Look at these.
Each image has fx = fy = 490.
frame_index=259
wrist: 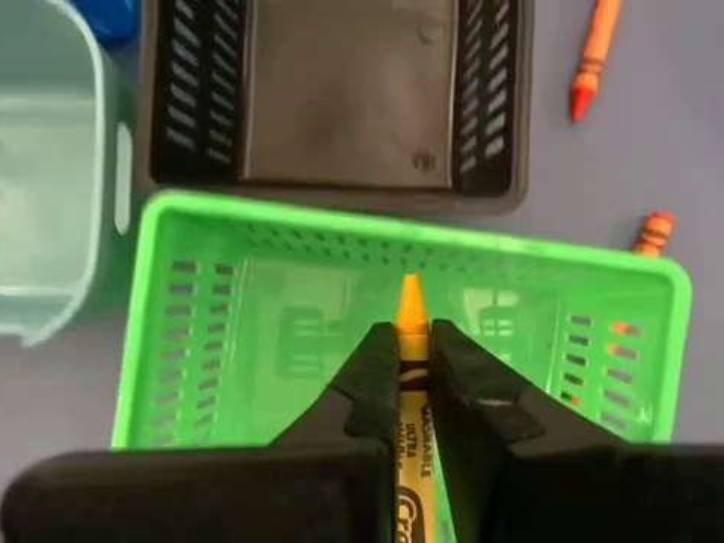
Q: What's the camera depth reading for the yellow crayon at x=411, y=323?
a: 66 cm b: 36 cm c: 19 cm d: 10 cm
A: d
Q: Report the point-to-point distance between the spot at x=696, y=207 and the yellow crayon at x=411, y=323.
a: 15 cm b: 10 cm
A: a
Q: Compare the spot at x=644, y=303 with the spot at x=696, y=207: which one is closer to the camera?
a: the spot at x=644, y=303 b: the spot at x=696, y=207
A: a
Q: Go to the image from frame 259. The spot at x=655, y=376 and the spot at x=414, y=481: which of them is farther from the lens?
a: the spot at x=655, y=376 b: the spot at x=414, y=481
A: a
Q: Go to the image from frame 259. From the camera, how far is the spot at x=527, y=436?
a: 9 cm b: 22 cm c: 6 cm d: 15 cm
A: c
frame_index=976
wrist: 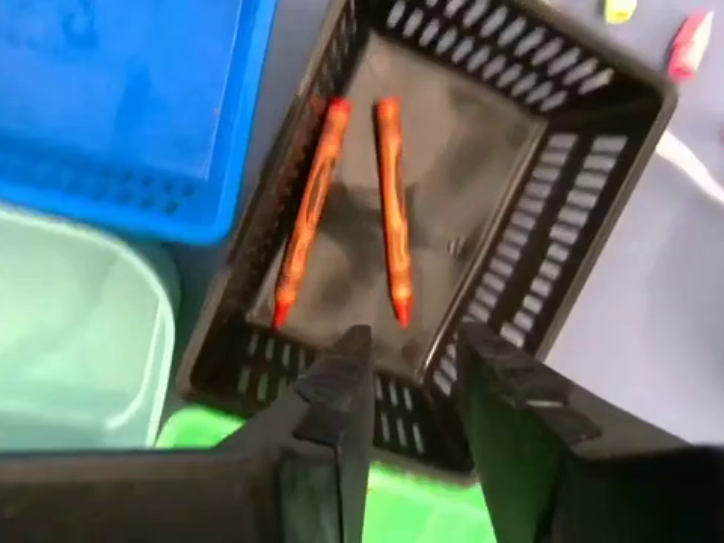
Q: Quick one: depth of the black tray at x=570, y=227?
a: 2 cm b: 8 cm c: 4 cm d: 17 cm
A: d
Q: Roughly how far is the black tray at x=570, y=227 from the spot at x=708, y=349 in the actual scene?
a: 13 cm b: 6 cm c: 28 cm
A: a
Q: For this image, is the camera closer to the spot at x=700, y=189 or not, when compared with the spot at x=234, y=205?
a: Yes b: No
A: b
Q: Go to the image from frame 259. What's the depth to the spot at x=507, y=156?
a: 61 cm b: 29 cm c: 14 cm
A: c
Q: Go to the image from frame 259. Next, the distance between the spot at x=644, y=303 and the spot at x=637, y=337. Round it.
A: 1 cm
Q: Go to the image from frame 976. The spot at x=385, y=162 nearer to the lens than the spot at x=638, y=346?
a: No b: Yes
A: b
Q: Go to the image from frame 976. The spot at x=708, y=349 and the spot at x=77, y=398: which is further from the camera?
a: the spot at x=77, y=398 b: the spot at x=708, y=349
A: b
